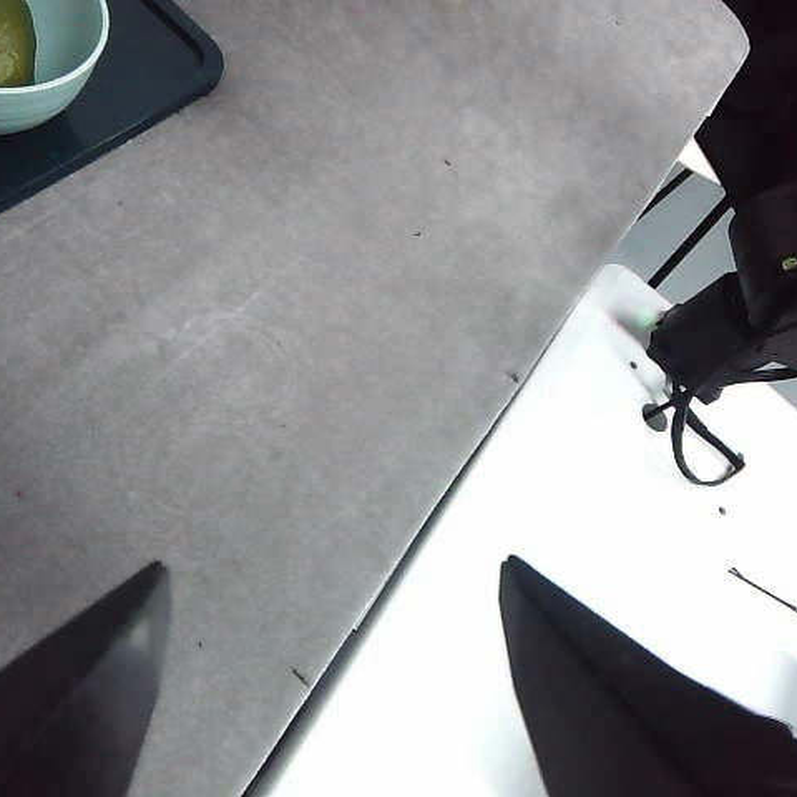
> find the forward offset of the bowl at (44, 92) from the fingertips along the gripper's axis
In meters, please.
0.260 m
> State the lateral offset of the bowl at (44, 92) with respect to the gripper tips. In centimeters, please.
13.2 cm left
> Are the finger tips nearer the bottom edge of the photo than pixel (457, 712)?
no
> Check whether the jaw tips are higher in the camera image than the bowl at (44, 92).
no
